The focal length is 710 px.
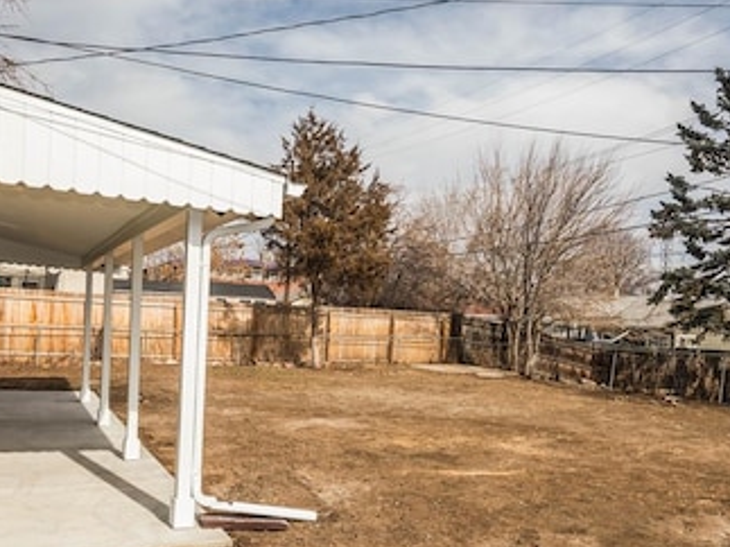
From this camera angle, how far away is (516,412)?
12954 mm

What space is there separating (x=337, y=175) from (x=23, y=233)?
559 inches

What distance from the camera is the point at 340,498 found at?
600 centimetres

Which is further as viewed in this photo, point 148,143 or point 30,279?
point 30,279

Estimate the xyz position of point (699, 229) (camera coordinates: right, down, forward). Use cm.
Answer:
(919, -113, 2013)

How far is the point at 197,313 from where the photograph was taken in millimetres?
4701

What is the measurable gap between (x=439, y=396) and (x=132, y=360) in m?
9.33

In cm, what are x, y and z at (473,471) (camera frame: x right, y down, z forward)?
(117, 216, 753)

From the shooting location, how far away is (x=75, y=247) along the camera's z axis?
8.82m

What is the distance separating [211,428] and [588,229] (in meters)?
16.0

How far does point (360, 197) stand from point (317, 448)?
48.1ft

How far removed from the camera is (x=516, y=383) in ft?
62.0

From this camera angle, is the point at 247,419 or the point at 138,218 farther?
the point at 247,419

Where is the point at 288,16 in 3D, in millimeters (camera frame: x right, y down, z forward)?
(-1110, -3582, 10444)

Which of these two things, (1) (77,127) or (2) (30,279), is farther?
(2) (30,279)

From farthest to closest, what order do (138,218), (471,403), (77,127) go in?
(471,403) → (138,218) → (77,127)

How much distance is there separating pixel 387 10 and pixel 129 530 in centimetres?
782

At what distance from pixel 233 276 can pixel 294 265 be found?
21577mm

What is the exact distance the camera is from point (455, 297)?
26467 millimetres

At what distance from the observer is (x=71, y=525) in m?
4.51

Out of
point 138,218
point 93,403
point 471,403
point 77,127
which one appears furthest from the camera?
point 471,403

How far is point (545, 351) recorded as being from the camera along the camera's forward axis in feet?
71.3

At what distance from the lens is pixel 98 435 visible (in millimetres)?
7621
